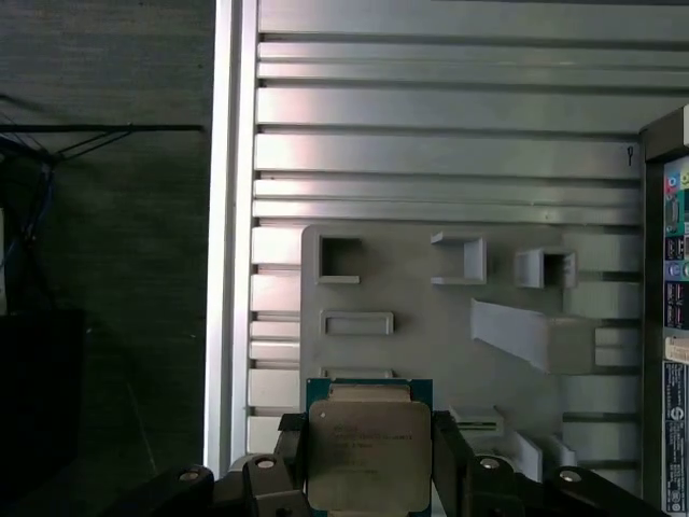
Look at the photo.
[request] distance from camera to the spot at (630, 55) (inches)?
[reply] approximately 14.3 inches
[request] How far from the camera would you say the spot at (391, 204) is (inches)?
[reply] approximately 14.2 inches
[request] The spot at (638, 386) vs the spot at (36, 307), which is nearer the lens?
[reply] the spot at (638, 386)
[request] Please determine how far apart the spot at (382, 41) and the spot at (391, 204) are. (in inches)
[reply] approximately 5.5 inches
